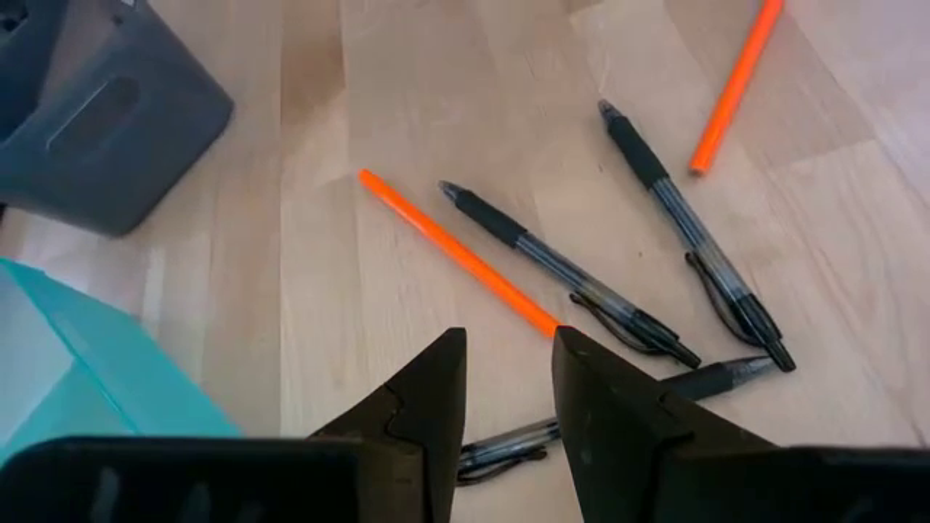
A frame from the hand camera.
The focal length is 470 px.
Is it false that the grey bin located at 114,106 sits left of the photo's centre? no
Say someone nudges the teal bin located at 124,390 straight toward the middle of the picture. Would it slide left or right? right
